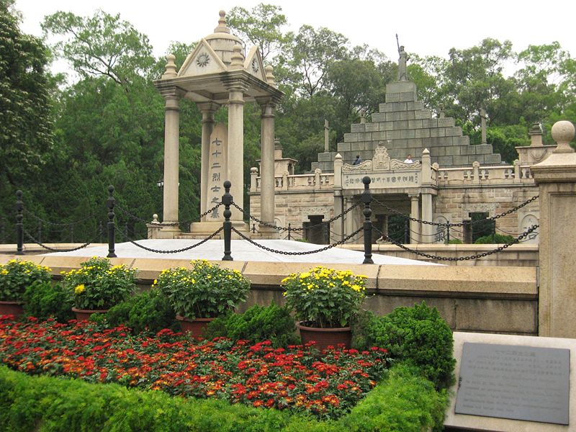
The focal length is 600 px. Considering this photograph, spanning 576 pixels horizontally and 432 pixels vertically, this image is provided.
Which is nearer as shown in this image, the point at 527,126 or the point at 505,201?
the point at 505,201

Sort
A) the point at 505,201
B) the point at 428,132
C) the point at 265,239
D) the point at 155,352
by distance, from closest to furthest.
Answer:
the point at 155,352 < the point at 265,239 < the point at 505,201 < the point at 428,132

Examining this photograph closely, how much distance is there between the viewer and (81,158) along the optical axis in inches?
1345

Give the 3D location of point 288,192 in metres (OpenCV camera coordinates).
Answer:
(0.02, -1.19, 30.70)

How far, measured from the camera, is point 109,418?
4793 mm

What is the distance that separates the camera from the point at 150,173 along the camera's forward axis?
34.5 metres

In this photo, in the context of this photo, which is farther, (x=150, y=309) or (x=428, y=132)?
(x=428, y=132)

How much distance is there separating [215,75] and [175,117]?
146 cm

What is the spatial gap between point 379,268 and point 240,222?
19.0ft

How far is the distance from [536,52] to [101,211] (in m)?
47.4

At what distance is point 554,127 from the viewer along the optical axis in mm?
6832

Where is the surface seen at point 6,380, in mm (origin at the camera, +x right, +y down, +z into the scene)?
(-2640, 1545, 5676)

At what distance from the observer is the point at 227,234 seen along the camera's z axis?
9.49 metres

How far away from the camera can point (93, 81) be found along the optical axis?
3397 centimetres

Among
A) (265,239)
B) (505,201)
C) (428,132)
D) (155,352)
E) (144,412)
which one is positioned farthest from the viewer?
(428,132)

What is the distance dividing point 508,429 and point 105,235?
86.9 ft

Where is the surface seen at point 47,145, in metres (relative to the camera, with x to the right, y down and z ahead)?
(-10.87, -3.21, 27.38)

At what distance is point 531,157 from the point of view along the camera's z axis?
28.1 meters

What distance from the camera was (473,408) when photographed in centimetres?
531

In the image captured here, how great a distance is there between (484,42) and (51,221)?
150 feet

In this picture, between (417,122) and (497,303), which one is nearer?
(497,303)

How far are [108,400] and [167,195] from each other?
9.38 m

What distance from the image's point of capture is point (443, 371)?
18.7ft
